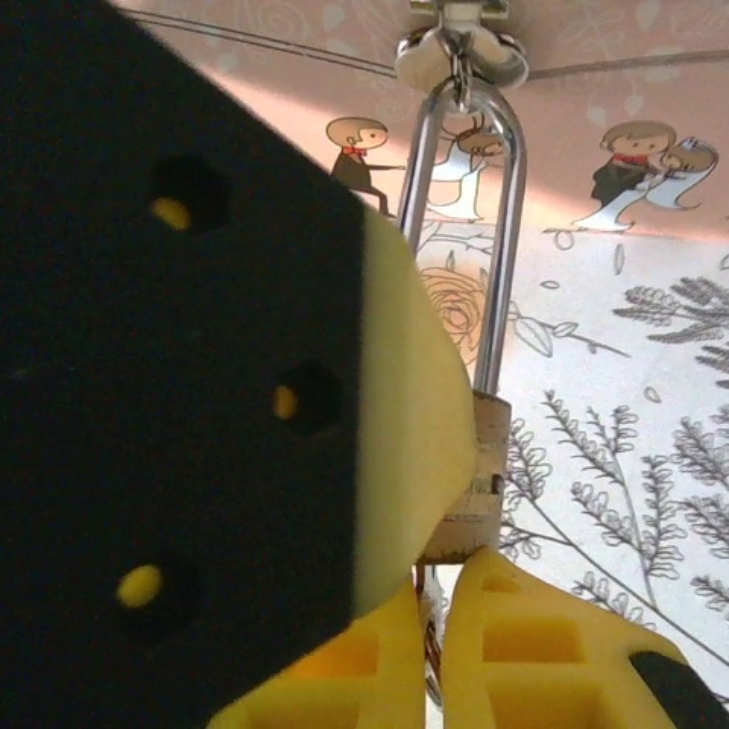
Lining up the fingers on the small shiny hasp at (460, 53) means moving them 6 millimeters right and 77 millimeters up.
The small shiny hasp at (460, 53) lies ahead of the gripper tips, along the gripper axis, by 44 millimeters.
